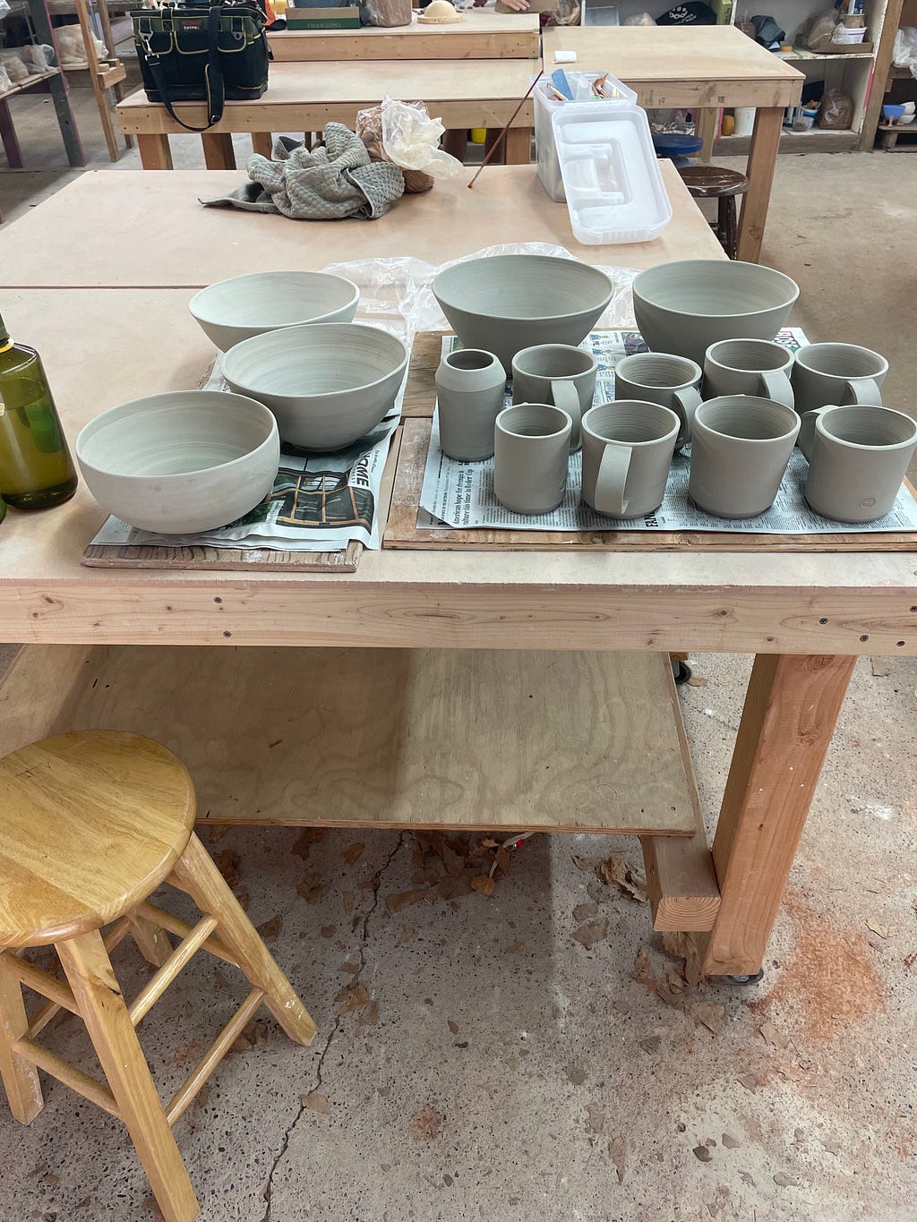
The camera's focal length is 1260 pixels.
Q1. Which is closer to where the photo was taken from, the unfired clay bowl at pixel [181, 458] or the clear plastic container at pixel [610, 173]? Format: JSON
A1. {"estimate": "unfired clay bowl"}

Q2. How far away from the viewer does the point at [673, 762] sit? (Unit: meters) Roughly is fine. Format: JSON
A2. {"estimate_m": 1.6}

Q3. Please tell me the depth of the folded cloth at pixel [318, 180] as seen from the camera. (Unit: meters) Roughly is fine. Format: JSON
A3. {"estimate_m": 2.1}

